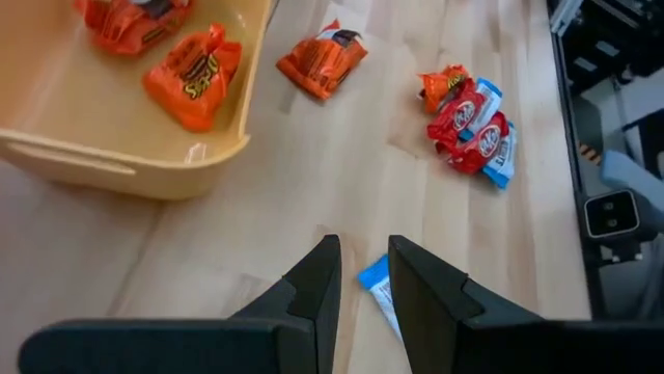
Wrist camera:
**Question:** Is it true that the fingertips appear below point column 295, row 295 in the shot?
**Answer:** no

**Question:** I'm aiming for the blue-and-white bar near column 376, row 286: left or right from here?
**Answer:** right

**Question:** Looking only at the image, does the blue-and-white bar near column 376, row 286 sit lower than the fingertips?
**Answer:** yes

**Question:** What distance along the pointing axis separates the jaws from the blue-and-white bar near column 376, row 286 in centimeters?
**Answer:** 10.0

